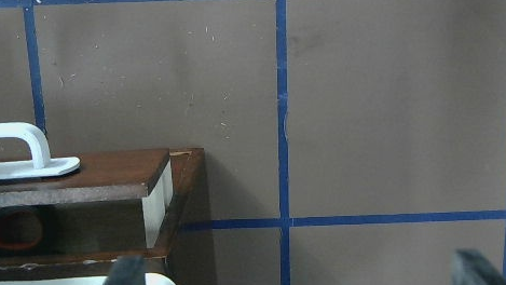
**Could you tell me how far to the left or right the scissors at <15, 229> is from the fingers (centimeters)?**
I'd say 19.4 cm left.

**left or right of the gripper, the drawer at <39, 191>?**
Hmm, left.

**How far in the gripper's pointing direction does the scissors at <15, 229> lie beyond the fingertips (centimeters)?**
Something like 20.4 cm.

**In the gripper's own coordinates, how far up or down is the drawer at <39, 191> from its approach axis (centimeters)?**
Move the gripper 3.8 cm down.

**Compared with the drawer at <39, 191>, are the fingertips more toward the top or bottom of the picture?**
The fingertips are closer to the bottom edge than the drawer at <39, 191>.

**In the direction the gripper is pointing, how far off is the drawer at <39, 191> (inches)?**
7.4 in.

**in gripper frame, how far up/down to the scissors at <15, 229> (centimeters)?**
Move 7.2 cm down.

